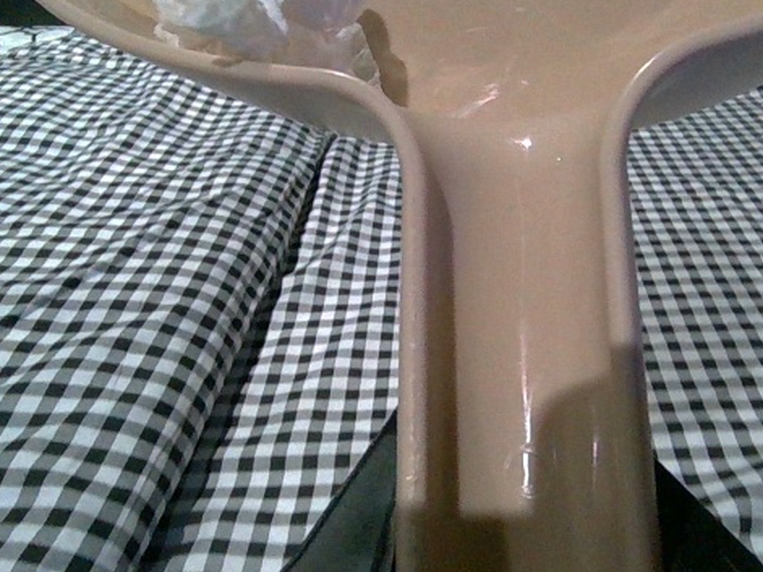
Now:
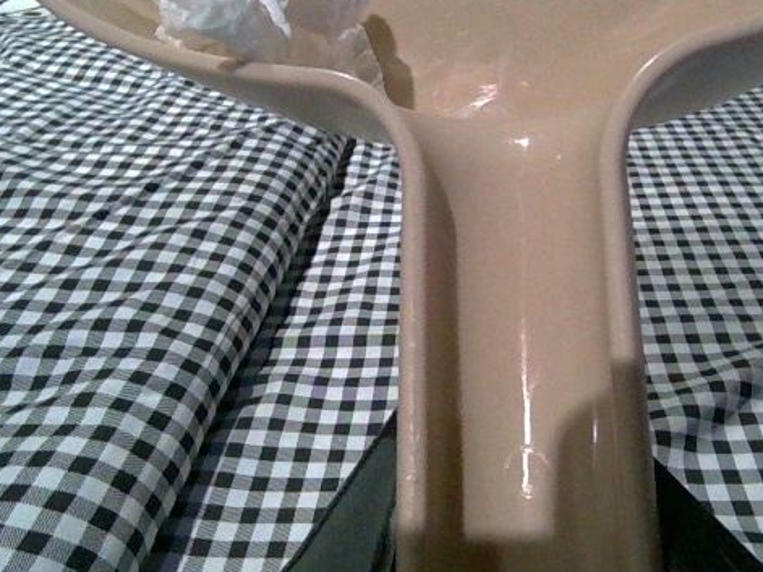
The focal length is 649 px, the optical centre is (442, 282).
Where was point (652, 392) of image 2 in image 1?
hidden
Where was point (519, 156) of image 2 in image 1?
moved
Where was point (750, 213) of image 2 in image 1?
[736, 289]
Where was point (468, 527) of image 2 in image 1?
moved
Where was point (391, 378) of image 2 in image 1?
hidden
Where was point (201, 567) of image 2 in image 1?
out of view
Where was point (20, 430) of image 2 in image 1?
out of view
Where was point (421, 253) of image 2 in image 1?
moved
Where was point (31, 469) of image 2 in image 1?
out of view
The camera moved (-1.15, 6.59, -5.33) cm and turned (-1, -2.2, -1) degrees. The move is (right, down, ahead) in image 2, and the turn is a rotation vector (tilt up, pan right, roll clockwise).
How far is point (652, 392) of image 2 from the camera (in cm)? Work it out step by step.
Match in image 1: hidden, so can't triangulate
Depth by eye ≈ 42.4 cm
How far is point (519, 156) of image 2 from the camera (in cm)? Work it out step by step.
Match in image 1: it moved, so can't triangulate
Depth by eye ≈ 10.5 cm
